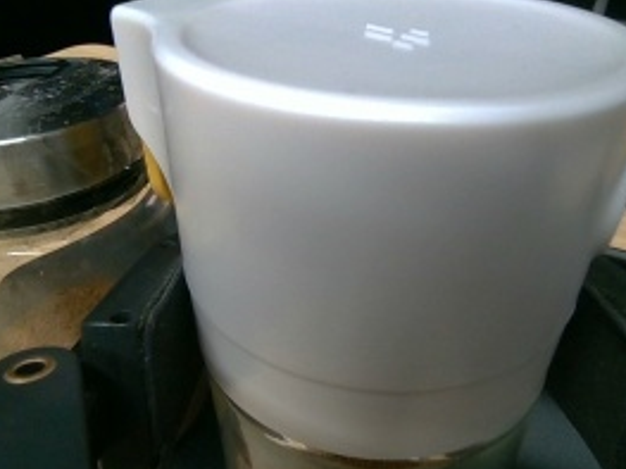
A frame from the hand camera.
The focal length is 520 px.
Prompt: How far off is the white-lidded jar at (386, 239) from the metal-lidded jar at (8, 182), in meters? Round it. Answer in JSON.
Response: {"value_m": 0.08}

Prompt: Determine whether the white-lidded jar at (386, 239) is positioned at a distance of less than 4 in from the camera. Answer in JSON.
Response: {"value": true}

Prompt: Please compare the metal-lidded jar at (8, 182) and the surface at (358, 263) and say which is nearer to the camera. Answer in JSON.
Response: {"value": "surface at (358, 263)"}

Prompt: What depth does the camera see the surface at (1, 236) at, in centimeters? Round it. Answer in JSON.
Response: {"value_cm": 10}

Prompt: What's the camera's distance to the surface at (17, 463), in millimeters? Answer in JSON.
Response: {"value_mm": 51}

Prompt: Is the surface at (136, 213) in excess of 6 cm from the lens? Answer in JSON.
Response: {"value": true}

